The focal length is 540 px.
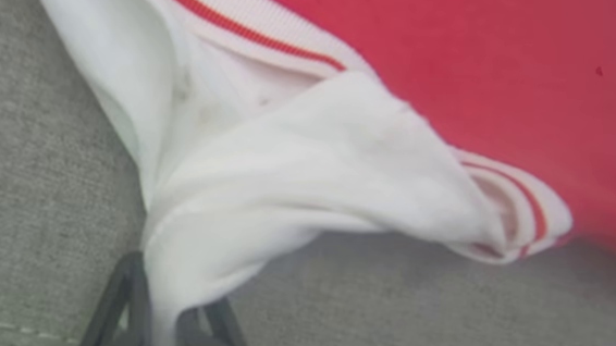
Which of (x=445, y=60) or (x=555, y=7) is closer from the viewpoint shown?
(x=445, y=60)

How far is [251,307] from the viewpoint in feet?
0.406

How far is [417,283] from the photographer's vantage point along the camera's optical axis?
0.150 metres

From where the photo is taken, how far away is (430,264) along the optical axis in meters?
0.152

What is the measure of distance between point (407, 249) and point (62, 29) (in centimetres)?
10.1

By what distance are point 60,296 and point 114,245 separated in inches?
0.62

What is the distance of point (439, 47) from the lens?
16.3 centimetres

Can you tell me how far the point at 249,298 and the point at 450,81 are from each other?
0.085 metres

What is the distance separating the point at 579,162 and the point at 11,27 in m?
0.163

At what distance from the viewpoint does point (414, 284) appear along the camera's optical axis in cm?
15.0

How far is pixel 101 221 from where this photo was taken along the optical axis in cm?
10.6

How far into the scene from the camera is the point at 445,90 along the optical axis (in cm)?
16.2

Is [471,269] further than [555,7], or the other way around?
[555,7]

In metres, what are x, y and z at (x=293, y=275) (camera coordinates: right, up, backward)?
(-0.003, -0.025, -0.129)

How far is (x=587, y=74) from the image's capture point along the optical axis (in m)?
0.192

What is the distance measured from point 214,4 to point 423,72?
0.065 metres

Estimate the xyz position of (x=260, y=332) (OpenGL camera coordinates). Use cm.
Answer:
(-1.1, -3.8, -12.6)

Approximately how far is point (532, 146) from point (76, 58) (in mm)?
131

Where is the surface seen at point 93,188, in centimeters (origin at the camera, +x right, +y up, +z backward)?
(-4.5, -0.3, -10.6)

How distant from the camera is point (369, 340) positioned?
0.143 m
